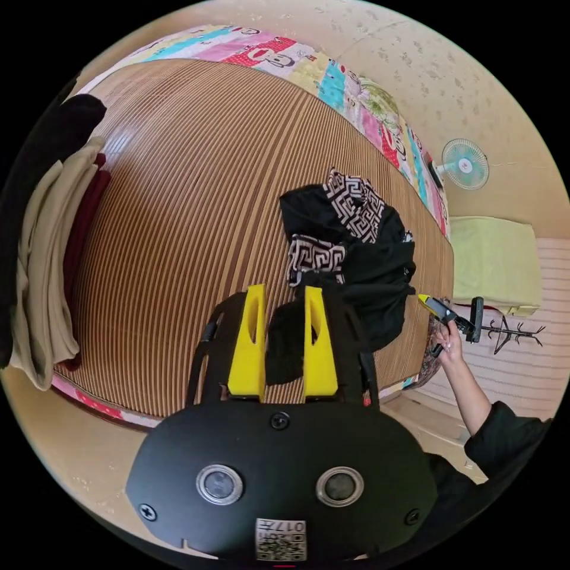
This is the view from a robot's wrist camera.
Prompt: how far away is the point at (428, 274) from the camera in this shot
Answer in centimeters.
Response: 60.5 cm

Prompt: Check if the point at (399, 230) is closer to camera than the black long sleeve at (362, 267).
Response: no

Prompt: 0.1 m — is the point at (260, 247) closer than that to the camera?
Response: no

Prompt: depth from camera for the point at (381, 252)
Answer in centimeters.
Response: 35.9 cm

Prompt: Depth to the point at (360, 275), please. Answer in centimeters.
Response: 34.3 cm

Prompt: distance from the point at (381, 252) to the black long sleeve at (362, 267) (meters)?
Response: 0.075 m

